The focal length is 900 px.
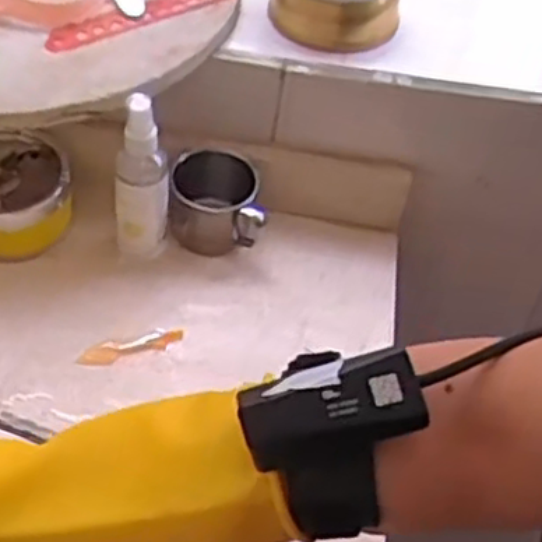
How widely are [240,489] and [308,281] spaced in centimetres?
35.7

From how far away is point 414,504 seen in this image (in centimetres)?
38.2

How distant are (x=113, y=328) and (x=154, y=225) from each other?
3.25 inches

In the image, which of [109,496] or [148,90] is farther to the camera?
[148,90]

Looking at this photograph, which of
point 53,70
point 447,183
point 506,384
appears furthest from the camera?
point 447,183

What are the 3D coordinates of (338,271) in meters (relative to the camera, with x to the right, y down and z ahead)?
(0.052, 0.001, 0.721)

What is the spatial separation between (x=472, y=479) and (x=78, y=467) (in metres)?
0.164

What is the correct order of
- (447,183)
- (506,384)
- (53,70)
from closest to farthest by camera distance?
(506,384), (53,70), (447,183)

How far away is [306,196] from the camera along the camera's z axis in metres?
0.747

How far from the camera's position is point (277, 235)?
0.724m

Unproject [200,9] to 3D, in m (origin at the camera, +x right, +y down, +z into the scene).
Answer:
(-0.054, -0.199, 0.689)

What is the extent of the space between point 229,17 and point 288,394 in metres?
0.420

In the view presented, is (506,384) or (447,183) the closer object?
(506,384)

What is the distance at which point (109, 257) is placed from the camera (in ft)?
2.305

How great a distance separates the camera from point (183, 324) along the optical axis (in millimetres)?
662

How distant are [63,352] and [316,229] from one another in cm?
23.2

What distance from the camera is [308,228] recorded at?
2.436 ft

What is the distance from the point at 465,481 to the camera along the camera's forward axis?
1.224ft

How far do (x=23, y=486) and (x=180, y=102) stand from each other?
391 millimetres

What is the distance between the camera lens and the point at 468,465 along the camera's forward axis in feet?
1.220

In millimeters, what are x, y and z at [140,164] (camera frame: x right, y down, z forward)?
(-93, -75, 634)

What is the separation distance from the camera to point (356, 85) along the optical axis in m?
0.686
